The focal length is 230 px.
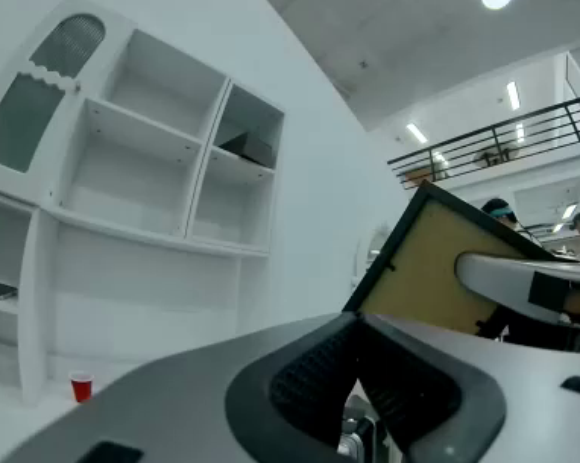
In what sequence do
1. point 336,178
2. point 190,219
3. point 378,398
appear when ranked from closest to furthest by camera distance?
point 378,398 → point 190,219 → point 336,178

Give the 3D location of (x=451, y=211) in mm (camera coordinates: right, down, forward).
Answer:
(113, -12, 135)

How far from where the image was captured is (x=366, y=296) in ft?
0.586

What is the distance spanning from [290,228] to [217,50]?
1106 millimetres

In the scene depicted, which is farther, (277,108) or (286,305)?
(286,305)

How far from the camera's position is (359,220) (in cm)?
175.4

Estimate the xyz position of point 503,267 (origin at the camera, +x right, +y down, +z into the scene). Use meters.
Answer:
(0.121, 0.026, 0.097)

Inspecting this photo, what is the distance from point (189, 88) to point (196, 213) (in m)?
0.535

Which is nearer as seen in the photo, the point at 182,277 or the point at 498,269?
the point at 498,269

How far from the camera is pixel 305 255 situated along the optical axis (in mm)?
1381

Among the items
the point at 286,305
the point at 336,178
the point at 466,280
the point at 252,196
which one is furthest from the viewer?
the point at 336,178

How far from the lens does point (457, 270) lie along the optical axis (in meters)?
0.133

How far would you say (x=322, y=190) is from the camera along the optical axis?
5.040 ft

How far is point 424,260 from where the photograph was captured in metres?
0.149

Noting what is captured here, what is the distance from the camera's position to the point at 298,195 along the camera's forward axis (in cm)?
140.1

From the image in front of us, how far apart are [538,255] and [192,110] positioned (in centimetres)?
121.7

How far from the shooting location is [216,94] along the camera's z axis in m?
0.923

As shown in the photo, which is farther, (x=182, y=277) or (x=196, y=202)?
(x=182, y=277)

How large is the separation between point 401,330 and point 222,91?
1006 millimetres

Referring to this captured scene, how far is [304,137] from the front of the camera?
4.907 feet

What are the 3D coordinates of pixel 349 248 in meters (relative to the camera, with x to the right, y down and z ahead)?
(0.427, 0.127, 1.631)

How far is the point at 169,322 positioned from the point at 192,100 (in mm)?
936

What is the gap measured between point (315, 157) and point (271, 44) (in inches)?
34.78
